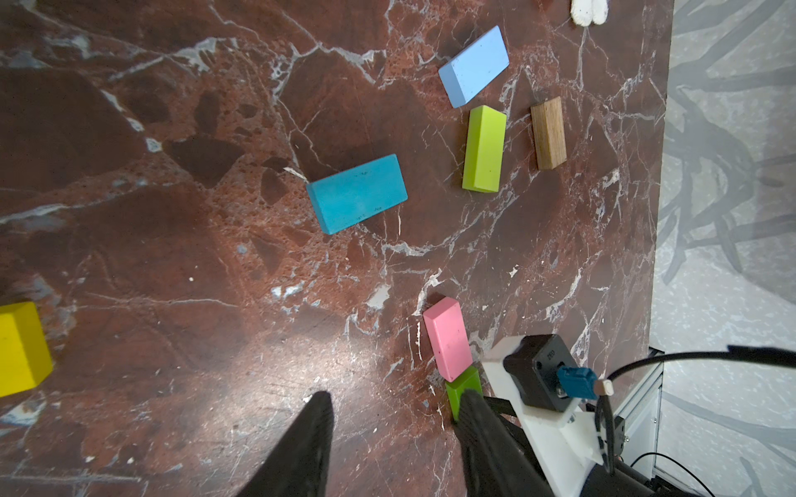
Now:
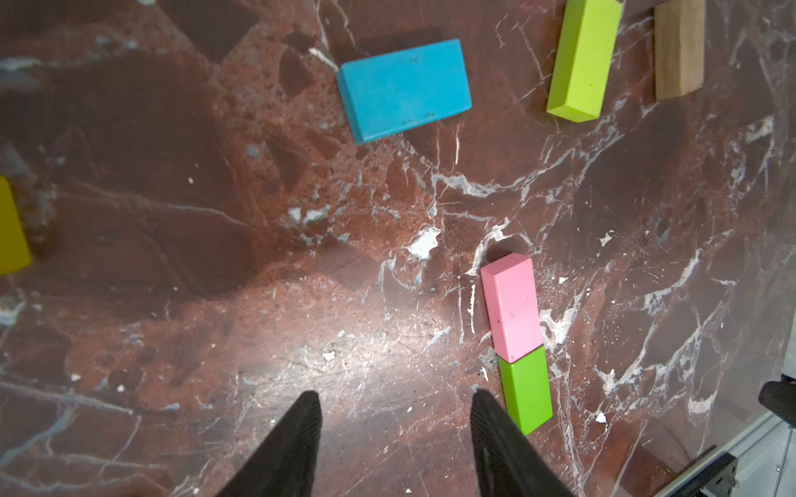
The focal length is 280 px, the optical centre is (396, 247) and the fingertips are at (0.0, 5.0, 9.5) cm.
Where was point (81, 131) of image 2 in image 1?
[99, 254]
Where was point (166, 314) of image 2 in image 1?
[171, 390]
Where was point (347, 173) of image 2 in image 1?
[316, 254]
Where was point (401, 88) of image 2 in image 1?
[356, 193]
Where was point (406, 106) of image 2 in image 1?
[360, 206]
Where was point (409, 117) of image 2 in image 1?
[363, 213]
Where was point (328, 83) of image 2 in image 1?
[300, 190]
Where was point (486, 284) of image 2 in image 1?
[428, 324]
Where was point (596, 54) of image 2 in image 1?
[492, 150]
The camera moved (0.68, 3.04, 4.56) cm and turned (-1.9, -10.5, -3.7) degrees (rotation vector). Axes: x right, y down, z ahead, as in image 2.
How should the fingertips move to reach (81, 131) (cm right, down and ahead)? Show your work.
In image 1: (99, 254)
Lens distortion: small
With the camera's turn undone = (99, 254) rotated by (1.9, 10.5, 3.7) degrees = (191, 230)
Disparity in x = 191 - 81 = 110 px
Pixels from centre = 191 - 396 = -205 px
Depth = (focal length * move right - pixels from centre * move ahead) / disparity = (280 * 0.68 - (-205) * 4.56) / 110 = (190.4 - (-934.8)) / 110 = 1125.2 / 110 = 10.2 cm
Right of the camera ~ -11.5 cm
Down from the camera ~ -4.0 cm
Offset = (right, down, depth) - fingertips = (-11.5, -4.0, 10.2) - (0.0, 5.0, 9.5) = (-11.5, -9.0, 0.7) cm
Would closing now pinch that exact spot? no
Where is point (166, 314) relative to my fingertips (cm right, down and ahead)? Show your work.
In image 1: (171, 390)
Lens distortion: small
With the camera's turn undone = (171, 390) rotated by (1.9, 10.5, 3.7) degrees = (241, 351)
Disparity in x = 241 - 166 = 75 px
Pixels from centre = 241 - 396 = -155 px
Depth = (focal length * move right - pixels from centre * move ahead) / disparity = (280 * 0.68 - (-155) * 4.56) / 75 = (190.4 - (-706.8)) / 75 = 897.2 / 75 = 12.0 cm
Right of the camera ~ -9.9 cm
Down from the camera ~ 2.7 cm
Offset = (right, down, depth) - fingertips = (-9.9, 2.7, 12.0) - (0.0, 5.0, 9.5) = (-9.9, -2.3, 2.5) cm
Would closing now pinch that exact spot? no
